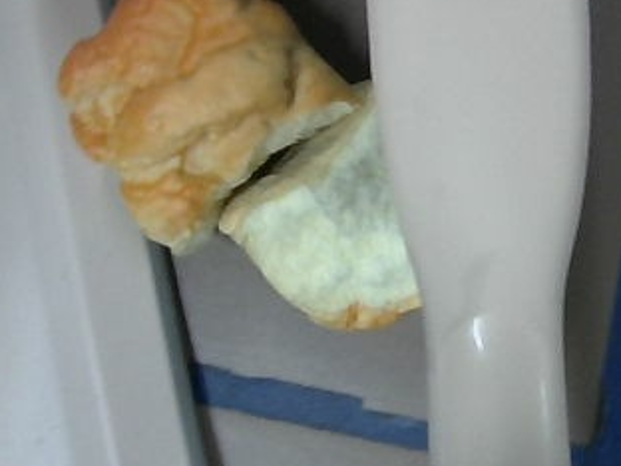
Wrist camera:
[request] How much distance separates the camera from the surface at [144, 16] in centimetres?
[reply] 20.3 centimeters from the camera.
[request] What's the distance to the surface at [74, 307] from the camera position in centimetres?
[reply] Its depth is about 24.3 centimeters.
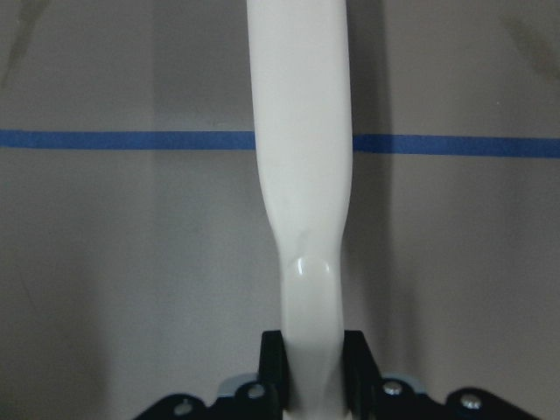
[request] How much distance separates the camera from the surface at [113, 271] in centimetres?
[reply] 23.5 centimeters from the camera.
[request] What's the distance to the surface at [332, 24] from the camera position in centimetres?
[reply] Its depth is about 15.7 centimeters.
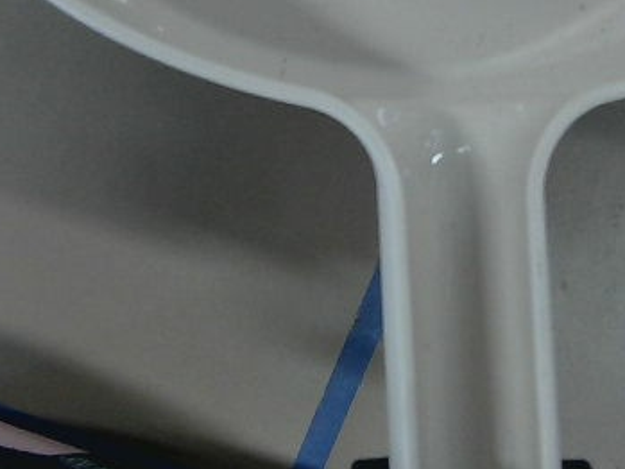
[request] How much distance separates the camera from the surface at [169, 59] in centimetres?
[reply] 17.1 centimeters from the camera.
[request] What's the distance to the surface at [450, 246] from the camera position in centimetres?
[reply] Its depth is about 15.6 centimeters.
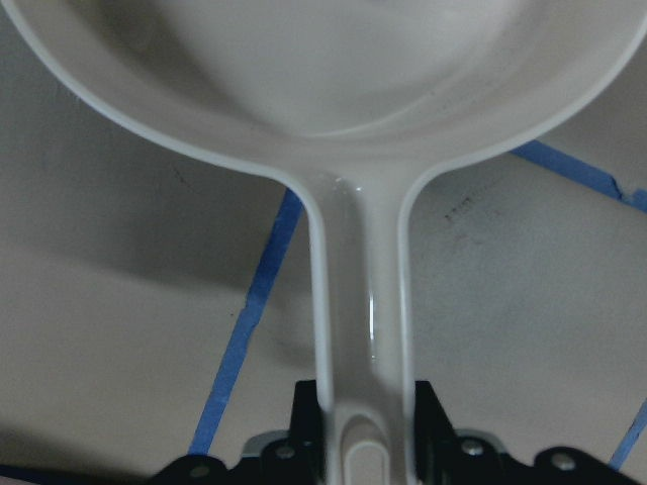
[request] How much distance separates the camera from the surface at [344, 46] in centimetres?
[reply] 19.5 centimeters from the camera.
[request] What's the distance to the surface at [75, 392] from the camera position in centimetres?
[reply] Its depth is about 22.3 centimeters.
